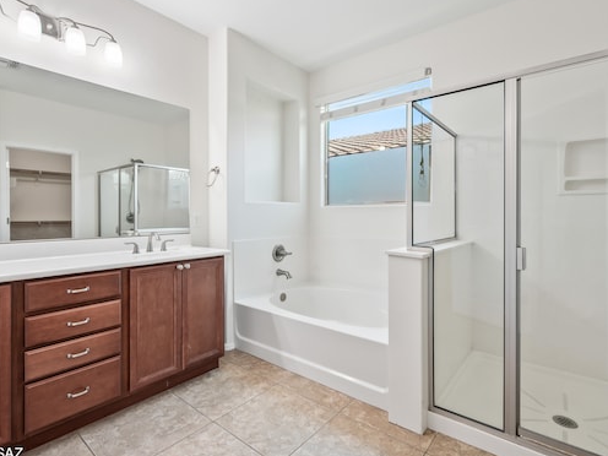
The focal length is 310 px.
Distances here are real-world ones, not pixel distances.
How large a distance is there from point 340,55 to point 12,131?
2.60 metres

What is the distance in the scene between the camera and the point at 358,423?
1.73m

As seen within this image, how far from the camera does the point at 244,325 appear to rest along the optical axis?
2643mm

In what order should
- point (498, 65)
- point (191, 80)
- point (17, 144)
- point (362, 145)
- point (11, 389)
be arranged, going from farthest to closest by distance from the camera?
1. point (362, 145)
2. point (191, 80)
3. point (498, 65)
4. point (17, 144)
5. point (11, 389)

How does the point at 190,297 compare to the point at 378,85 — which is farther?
the point at 378,85

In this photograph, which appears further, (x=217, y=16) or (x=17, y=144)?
(x=217, y=16)

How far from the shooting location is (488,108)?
5.94ft

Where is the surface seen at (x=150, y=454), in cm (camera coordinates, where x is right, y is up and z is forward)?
(-71, -105, 151)

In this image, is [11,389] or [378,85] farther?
[378,85]

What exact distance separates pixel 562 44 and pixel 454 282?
1764 mm

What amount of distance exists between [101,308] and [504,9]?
3309 millimetres

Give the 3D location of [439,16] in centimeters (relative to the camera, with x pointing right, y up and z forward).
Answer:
(106, 166, 234)

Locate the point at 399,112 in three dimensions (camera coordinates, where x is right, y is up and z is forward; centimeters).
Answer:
(90, 110, 286)

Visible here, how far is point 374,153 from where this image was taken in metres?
3.06

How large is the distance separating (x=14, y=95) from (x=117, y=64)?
24.8 inches

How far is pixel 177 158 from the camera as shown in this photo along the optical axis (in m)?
2.60

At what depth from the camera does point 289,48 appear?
9.40ft

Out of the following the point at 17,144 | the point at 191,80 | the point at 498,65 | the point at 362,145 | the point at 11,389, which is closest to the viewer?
the point at 11,389

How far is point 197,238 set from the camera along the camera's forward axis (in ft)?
8.95

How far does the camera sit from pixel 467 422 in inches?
62.9

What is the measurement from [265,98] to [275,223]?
133cm

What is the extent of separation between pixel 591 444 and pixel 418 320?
875mm

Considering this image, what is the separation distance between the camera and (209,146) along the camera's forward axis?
2.75 metres
